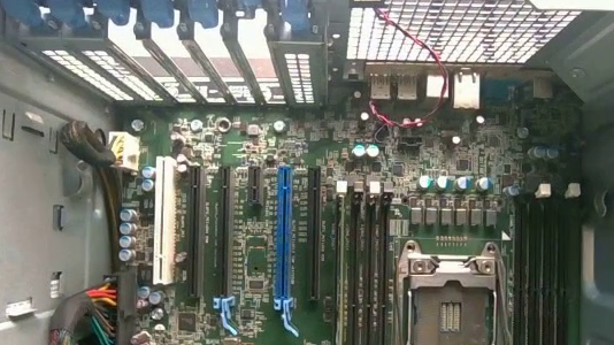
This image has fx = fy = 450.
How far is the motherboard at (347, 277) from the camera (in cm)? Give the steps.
Real size ≈ 30.6 cm
Endpoints: (139, 277), (577, 277)
Size in the image = 577 - 139 = 438 px
Depth = focal length × real size / size in the image = 450 × 30.6 / 438 = 31.4 cm
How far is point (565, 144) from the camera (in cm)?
31.9
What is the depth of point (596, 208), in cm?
30.2
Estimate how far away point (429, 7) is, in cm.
21.6
